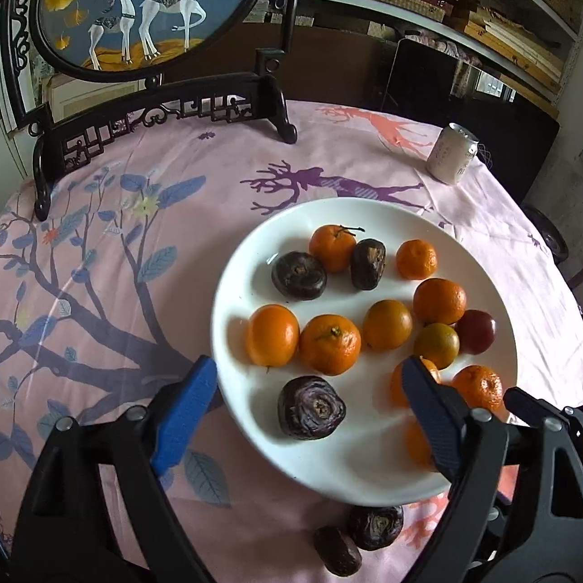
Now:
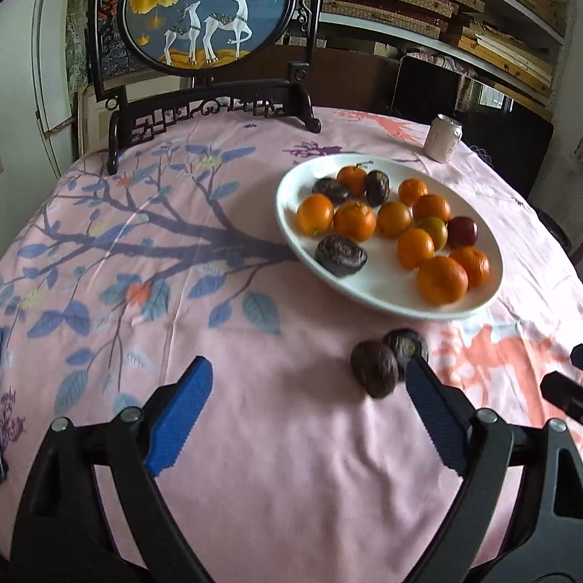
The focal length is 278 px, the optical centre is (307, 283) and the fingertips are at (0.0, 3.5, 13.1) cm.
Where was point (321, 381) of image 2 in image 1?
[281, 550]
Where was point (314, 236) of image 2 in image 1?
[270, 370]
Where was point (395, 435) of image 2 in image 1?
out of view
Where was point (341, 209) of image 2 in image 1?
[311, 332]
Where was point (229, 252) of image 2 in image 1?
[161, 386]
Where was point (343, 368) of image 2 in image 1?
[305, 539]
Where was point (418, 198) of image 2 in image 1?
[423, 280]
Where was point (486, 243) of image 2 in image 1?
[502, 346]
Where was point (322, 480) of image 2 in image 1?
out of view
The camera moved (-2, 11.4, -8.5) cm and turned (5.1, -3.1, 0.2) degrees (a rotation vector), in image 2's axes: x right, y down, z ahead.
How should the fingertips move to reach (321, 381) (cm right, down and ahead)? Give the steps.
Same point in image 1: (281, 550)
Lens distortion: too large to triangulate
Depth by eye ≈ 18.4 cm
Right of the camera ≈ 0.9 cm
Down from the camera ≈ 6.8 cm
Offset = (right, down, depth) − fingertips = (0.9, 6.8, 18.4) − (0.0, 3.5, 13.1) = (0.9, 3.3, 5.3) cm
Would the fingertips close on that exact spot? no
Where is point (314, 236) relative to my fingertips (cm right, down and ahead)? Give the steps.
Same point in image 1: (270, 370)
Lens distortion: small
Corrected for the turn = (270, 370) rotated by (-5.1, 3.1, -0.2) degrees = (285, 398)
Disparity in y = 398 − 236 = 162 px
Pixels from centre = 398 − 283 = 115 px
Depth = (focal length × move down − pixels from centre × move ahead) ÷ disparity = (278 × 11.4 − 115 × (-8.5)) ÷ 162 = (3169.2 − (-977.5)) ÷ 162 = 4146.7 ÷ 162 = 25.6 cm
Right of the camera = (x − centre x) × depth ÷ focal length = (314 − 307) × 25.6 ÷ 278 = 0.6 cm
Down from the camera = (y − centre y) × depth ÷ focal length = (236 − 283) × 25.6 ÷ 278 = -4.3 cm
Offset = (right, down, depth) − fingertips = (0.6, -4.3, 25.6) − (0.0, 3.5, 13.1) = (0.6, -7.8, 12.5) cm
Would the fingertips close on that exact spot? no
